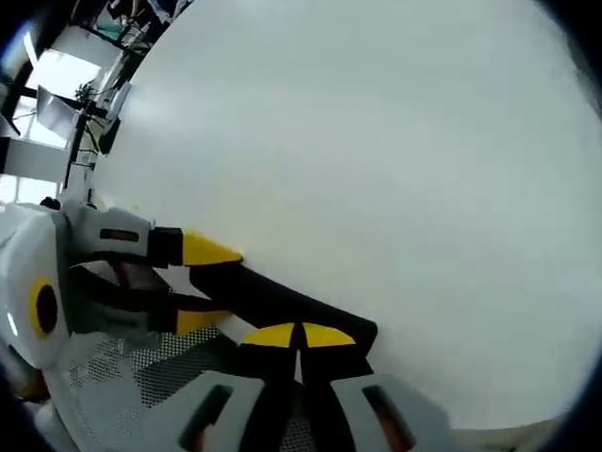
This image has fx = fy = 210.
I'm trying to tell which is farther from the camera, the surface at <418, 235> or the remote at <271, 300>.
The remote at <271, 300>.
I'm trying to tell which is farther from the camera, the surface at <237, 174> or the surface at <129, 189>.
The surface at <129, 189>.
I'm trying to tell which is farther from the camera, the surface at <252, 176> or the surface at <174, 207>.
The surface at <174, 207>.
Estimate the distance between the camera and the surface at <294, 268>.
14.3 centimetres.
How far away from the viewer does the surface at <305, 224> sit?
14.2 centimetres.
